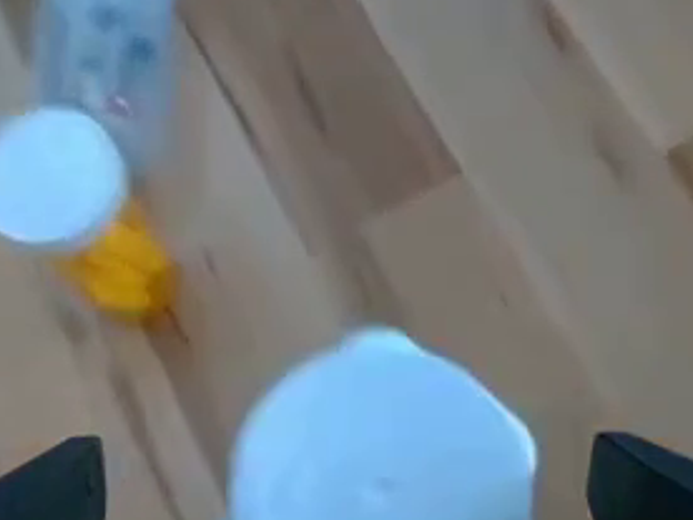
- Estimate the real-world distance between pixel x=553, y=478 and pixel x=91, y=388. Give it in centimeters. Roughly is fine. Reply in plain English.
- Roughly 11 cm.
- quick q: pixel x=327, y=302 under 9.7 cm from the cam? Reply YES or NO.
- NO
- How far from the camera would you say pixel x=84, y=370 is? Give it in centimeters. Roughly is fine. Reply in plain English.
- Roughly 19 cm from the viewpoint.
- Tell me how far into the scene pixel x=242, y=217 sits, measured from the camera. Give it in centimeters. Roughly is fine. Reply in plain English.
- It's 20 cm away.
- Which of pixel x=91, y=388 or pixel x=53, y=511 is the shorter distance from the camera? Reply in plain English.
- The nearer one is pixel x=53, y=511.
